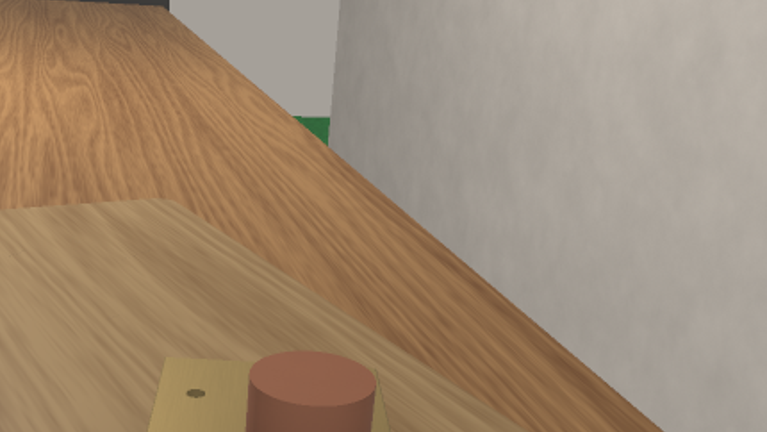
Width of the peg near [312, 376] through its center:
0.036 m
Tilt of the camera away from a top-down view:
74°
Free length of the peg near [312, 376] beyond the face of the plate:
0.021 m
